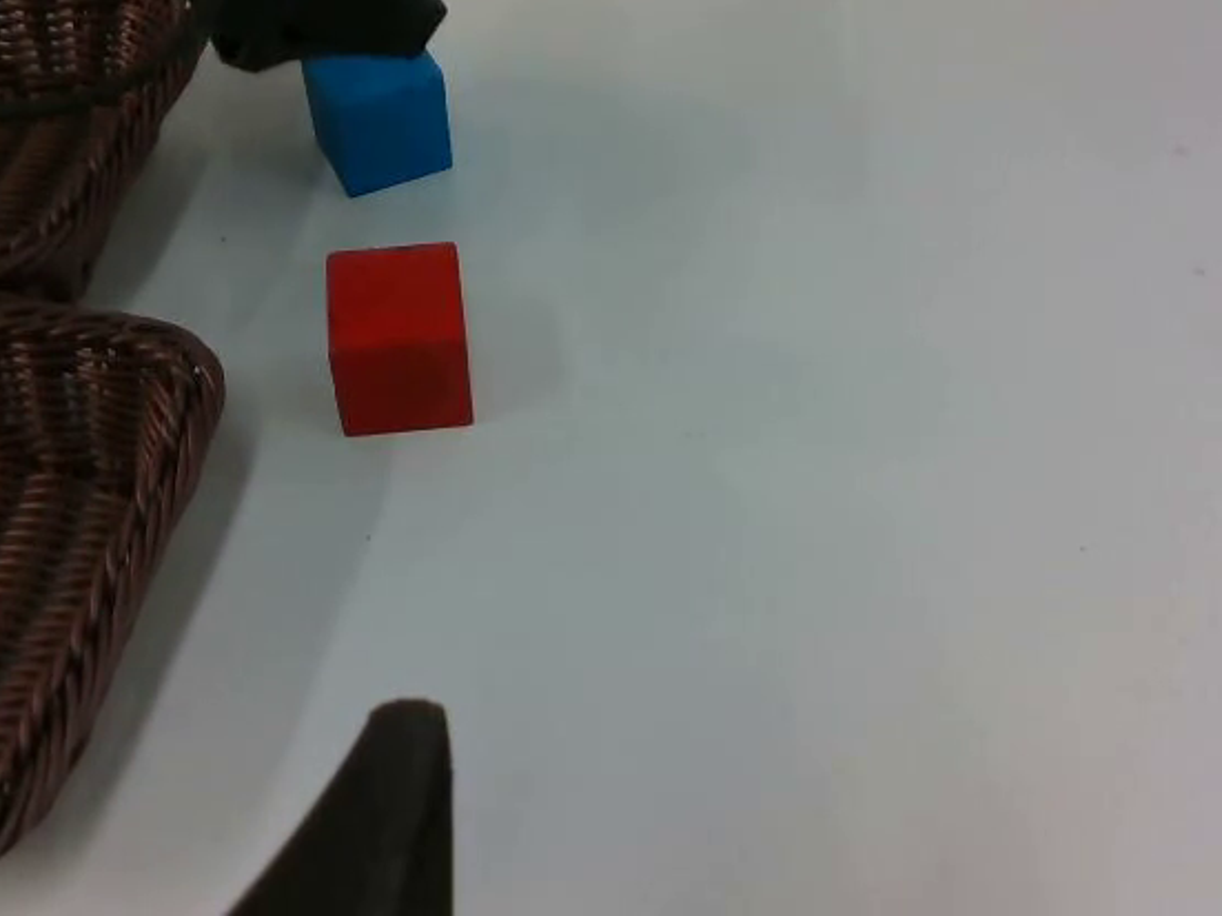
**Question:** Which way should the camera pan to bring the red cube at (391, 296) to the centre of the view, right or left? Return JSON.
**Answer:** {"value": "left"}

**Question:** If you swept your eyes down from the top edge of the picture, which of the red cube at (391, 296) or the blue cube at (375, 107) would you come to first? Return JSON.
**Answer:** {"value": "the blue cube"}

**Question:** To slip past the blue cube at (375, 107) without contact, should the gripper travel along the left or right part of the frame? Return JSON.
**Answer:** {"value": "right"}

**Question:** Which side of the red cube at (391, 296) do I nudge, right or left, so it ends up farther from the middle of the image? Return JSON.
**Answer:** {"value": "right"}

